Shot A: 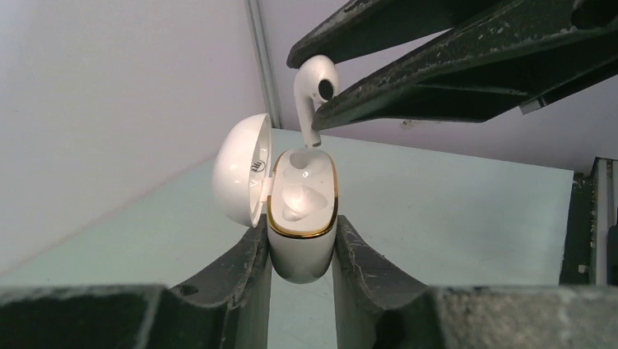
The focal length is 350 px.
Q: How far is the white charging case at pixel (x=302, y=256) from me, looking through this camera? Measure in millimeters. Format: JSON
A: {"estimate_mm": 108}
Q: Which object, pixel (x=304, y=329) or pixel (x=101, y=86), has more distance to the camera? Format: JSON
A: {"estimate": "pixel (x=101, y=86)"}
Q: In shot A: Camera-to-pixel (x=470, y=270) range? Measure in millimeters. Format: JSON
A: {"estimate_mm": 432}
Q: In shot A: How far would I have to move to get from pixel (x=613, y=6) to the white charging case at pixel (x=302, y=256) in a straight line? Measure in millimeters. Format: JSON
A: {"estimate_mm": 101}
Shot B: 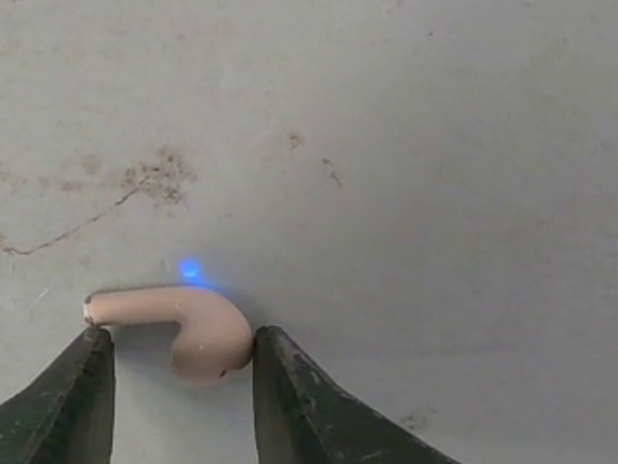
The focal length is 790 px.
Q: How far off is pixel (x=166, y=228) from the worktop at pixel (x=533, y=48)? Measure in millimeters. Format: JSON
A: {"estimate_mm": 68}
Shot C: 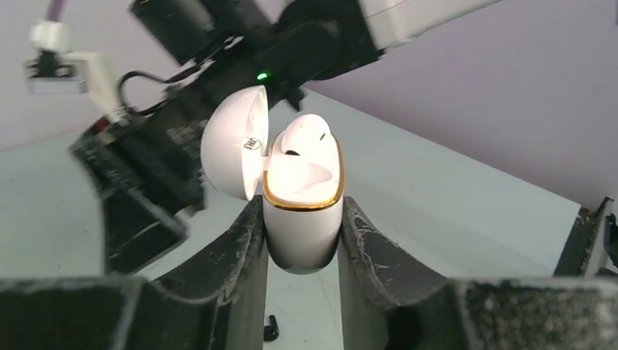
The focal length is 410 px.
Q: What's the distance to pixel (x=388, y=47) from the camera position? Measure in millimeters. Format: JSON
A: {"estimate_mm": 261}
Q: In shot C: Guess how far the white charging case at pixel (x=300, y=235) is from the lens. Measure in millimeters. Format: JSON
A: {"estimate_mm": 108}
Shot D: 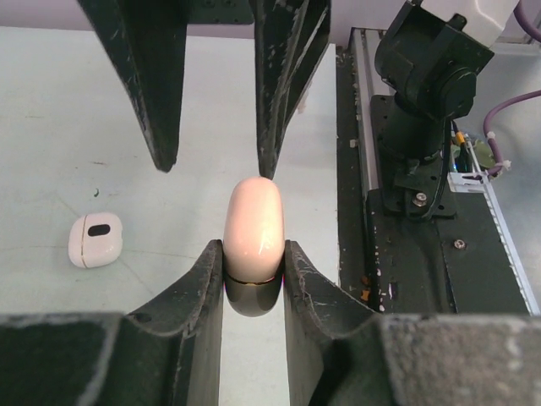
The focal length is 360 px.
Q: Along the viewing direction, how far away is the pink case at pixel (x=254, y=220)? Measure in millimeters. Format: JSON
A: {"estimate_mm": 130}
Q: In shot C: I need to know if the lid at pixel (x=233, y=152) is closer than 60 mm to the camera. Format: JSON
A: {"estimate": false}
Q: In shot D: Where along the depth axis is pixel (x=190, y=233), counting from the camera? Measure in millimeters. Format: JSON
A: {"estimate_mm": 346}
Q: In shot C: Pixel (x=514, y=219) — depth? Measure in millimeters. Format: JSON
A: {"estimate_mm": 611}
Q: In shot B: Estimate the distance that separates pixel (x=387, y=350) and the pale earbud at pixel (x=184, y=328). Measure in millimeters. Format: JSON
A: {"estimate_mm": 39}
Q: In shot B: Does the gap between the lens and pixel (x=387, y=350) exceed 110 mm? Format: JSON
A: {"estimate": true}
